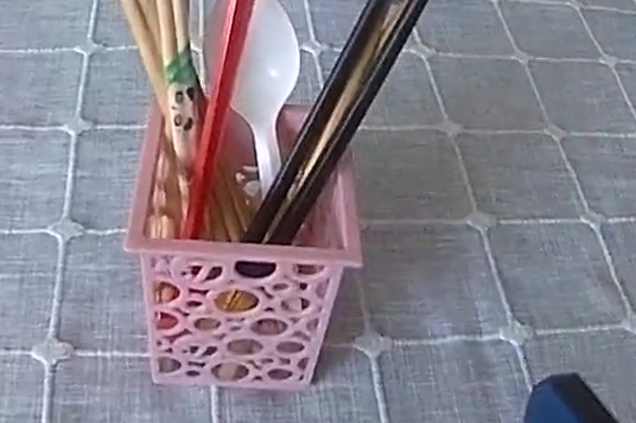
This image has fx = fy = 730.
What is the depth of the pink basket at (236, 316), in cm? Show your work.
Real span ≈ 7.5 cm
Edges: (126, 245), (341, 283)
Apparent span = √((341 − 126)² + (283 − 245)²) = 218 px
Depth = focal length × real span ÷ apparent span = 730 × 7.5 ÷ 218 = 25.1 cm
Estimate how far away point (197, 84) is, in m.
0.262
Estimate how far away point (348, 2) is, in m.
0.500
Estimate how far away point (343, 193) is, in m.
0.252
